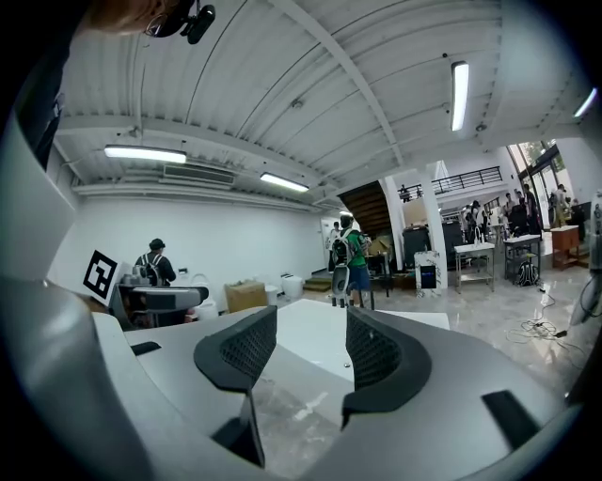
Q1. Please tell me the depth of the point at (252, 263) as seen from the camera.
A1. 3.39 meters from the camera.

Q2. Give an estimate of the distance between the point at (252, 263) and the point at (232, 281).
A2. Estimated: 0.65 meters.

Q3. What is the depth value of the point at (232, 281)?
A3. Approximately 2.96 meters.

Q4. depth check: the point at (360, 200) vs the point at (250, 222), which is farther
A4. The point at (360, 200) is further.

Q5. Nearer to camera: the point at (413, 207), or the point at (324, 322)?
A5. Looks like the point at (324, 322).

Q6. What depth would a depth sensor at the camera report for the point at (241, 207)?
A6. Roughly 3.41 meters.

